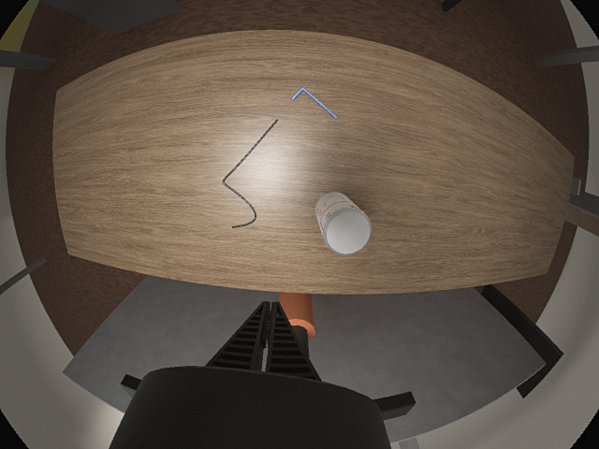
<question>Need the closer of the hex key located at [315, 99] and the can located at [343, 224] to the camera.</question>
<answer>the can</answer>
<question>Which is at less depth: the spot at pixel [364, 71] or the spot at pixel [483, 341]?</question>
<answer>the spot at pixel [364, 71]</answer>
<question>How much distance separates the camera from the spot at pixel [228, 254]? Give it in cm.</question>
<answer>41.7 cm</answer>
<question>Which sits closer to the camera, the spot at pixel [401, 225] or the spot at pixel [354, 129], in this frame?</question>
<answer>the spot at pixel [354, 129]</answer>
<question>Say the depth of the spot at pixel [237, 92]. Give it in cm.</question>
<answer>32.0 cm</answer>
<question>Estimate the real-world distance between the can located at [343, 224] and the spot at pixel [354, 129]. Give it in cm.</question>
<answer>18.4 cm</answer>
